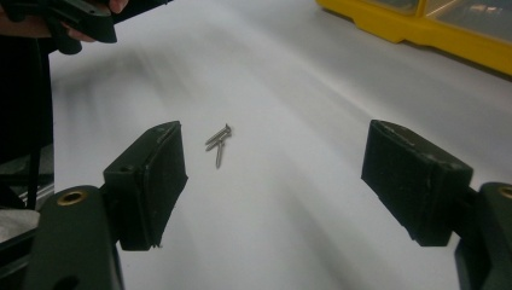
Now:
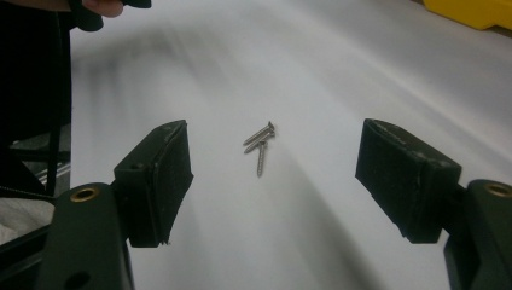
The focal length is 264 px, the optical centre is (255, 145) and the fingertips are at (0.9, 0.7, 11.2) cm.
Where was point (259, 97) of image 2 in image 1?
[217, 104]
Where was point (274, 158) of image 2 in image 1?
[231, 154]
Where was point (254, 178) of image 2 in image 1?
[213, 170]
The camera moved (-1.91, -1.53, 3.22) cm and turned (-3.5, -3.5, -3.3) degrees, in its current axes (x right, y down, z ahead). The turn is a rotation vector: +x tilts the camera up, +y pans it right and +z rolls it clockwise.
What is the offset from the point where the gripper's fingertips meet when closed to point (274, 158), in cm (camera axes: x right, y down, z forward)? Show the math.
Same point in image 1: (231, 154)
Lens distortion: small
Corrected for the turn = (231, 154) rotated by (3.5, 3.5, 3.3) degrees = (247, 137)
Disparity in x = 247 − 274 = -27 px
Pixels from centre = 247 − 255 = -8 px
Depth = (focal length × move right − pixels from centre × move ahead) / disparity = (264 × (-1.91) − (-8) × 3.22) / (-27) = (-504.24 − (-25.76)) / (-27) = -478.48 / (-27) = 17.7 cm
Right of the camera = (x − centre x) × depth / focal length = (274 − 255) × 17.7 / 264 = 1.3 cm
Down from the camera = (y − centre y) × depth / focal length = (158 − 145) × 17.7 / 264 = 0.9 cm
From the fingertips = (right, down, depth) − fingertips = (1.3, 0.9, 17.7) − (0.9, 0.7, 11.2) = (0.4, 0.2, 6.5) cm
Would closing now pinch that exact spot? no
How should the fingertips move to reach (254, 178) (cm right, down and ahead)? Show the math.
Same point in image 1: (213, 170)
Lens distortion: small
Corrected for the turn = (213, 170) rotated by (3.5, 3.5, 3.3) degrees = (229, 152)
Disparity in y = 152 − 178 = -26 px
Pixels from centre = 152 − 145 = 7 px
Depth = (focal length × move down − pixels from centre × move ahead) / disparity = (264 × (-1.53) − 7 × 3.22) / (-26) = (-403.92 − 22.54) / (-26) = -426.46 / (-26) = 16.4 cm
Right of the camera = (x − centre x) × depth / focal length = (254 − 255) × 16.4 / 264 = -0.1 cm
Down from the camera = (y − centre y) × depth / focal length = (178 − 145) × 16.4 / 264 = 2.0 cm
From the fingertips = (right, down, depth) − fingertips = (-0.1, 2.0, 16.4) − (0.9, 0.7, 11.2) = (-1.0, 1.3, 5.2) cm
Would closing now pinch that exact spot? no
